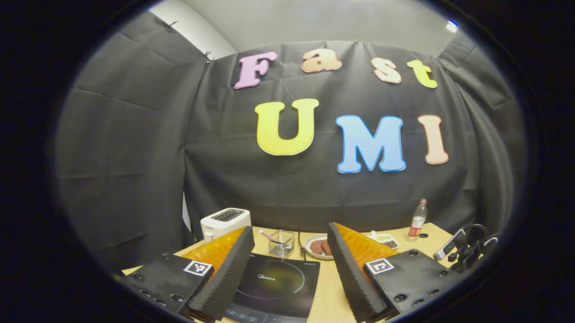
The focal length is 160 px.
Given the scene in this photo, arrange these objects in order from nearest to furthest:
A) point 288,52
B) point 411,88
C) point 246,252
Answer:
point 246,252 → point 411,88 → point 288,52

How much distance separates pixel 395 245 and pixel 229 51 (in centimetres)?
378.3

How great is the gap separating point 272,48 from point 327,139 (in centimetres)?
104.0

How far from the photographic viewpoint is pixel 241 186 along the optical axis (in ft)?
2.581

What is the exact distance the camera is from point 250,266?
14.06 inches

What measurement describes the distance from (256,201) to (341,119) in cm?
63.5

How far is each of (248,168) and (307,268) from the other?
0.590 meters

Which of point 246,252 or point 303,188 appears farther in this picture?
point 303,188

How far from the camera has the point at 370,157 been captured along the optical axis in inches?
26.48

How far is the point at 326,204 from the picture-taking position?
2.266ft

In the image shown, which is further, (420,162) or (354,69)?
(354,69)

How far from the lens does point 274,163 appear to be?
0.770m

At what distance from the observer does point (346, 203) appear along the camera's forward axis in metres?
0.667

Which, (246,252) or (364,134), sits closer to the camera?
(246,252)

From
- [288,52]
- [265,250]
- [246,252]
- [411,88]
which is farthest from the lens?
[288,52]

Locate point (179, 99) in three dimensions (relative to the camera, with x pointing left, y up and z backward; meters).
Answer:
(0.792, 0.510, -0.876)

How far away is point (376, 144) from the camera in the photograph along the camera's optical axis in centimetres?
67.4

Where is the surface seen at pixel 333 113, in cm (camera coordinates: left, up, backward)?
(-23.2, 27.3, -74.4)

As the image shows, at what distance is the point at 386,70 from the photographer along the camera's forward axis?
0.709m

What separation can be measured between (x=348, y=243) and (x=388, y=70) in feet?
3.702

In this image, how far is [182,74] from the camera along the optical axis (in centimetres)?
90.0

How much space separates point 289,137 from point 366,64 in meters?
0.762

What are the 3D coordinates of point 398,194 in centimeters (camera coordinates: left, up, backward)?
(-51.6, -18.0, -59.1)
